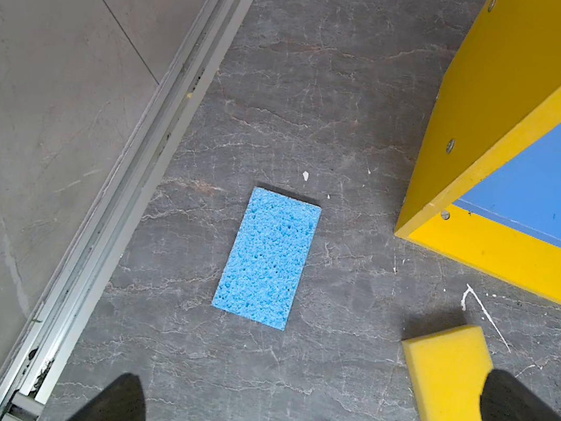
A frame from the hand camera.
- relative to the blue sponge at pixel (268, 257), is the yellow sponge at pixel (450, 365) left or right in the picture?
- Right
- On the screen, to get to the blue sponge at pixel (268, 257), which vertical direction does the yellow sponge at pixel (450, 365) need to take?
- Up
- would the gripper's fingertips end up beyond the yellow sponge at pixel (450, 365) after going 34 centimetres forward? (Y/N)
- Y
